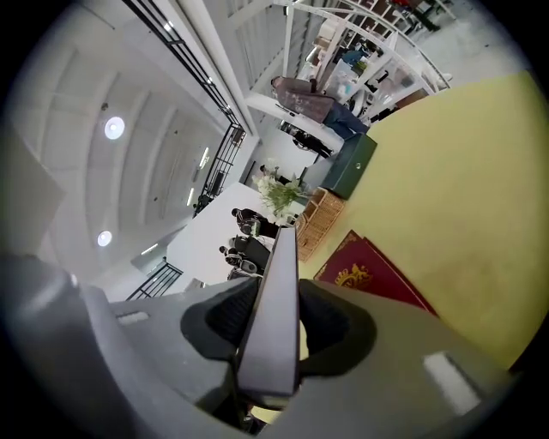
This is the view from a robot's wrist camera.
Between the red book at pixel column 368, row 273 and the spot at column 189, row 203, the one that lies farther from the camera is the spot at column 189, row 203.
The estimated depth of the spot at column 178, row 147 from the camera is 4.30 metres.
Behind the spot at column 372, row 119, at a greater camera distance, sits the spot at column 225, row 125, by 3.50 metres.
